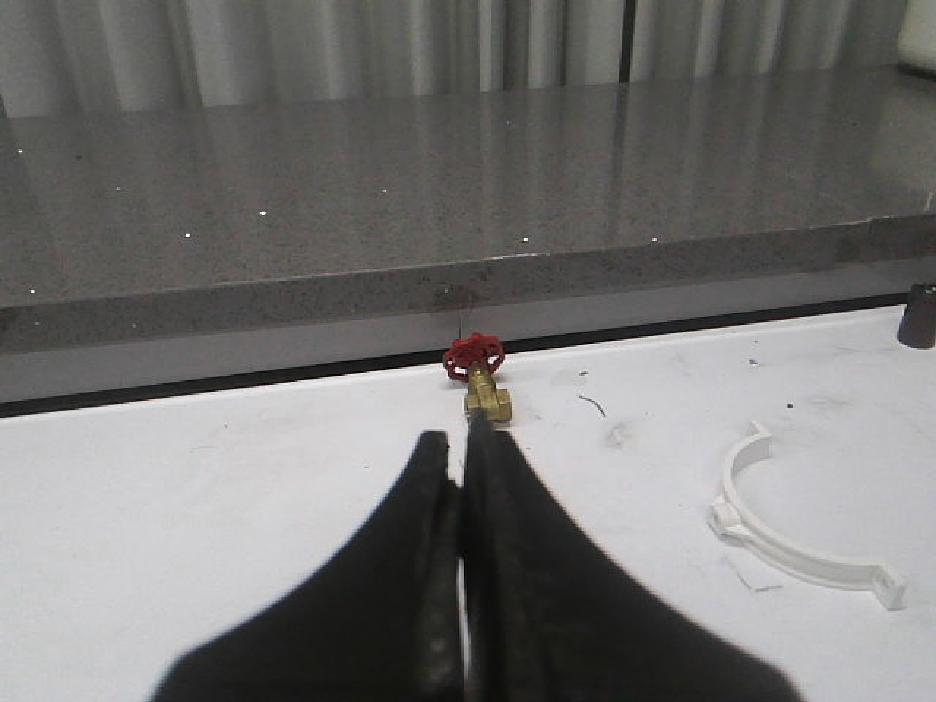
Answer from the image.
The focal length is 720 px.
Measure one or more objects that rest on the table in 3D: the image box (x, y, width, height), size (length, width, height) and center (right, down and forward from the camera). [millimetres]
1. white curved plastic part: [708, 421, 197, 189]; [136, 75, 17]; [190, 106, 452] mm

